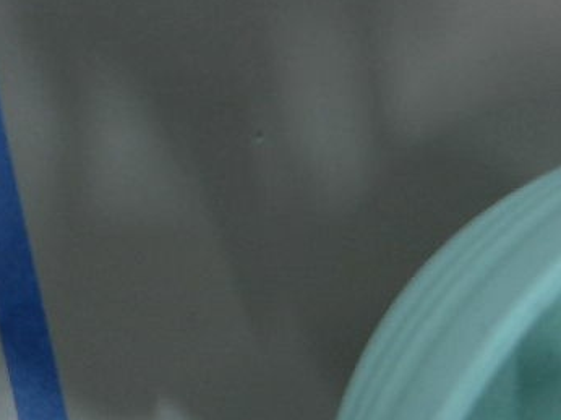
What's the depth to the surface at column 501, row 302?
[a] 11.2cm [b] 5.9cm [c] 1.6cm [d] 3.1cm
a
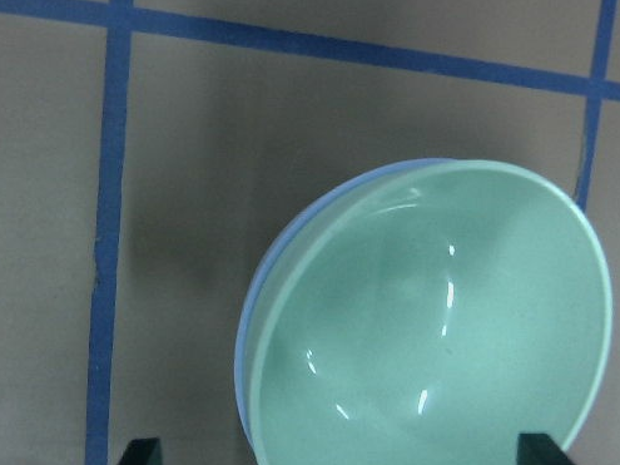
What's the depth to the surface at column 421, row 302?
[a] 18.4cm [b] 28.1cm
b
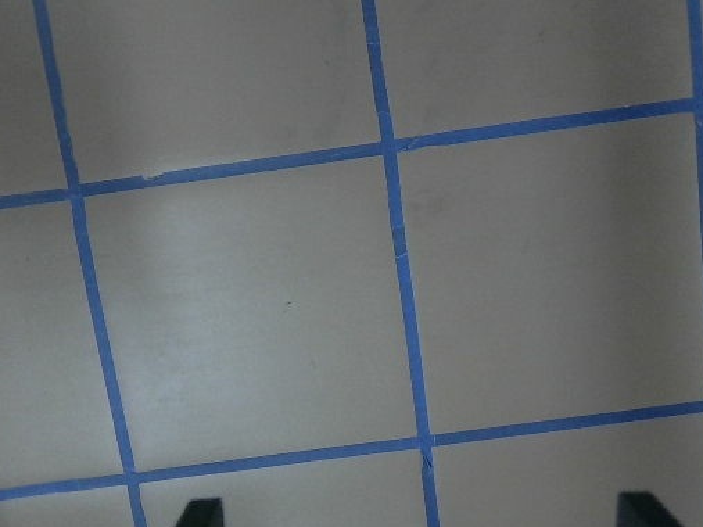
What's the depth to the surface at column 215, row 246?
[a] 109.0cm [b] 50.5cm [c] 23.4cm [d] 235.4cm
b
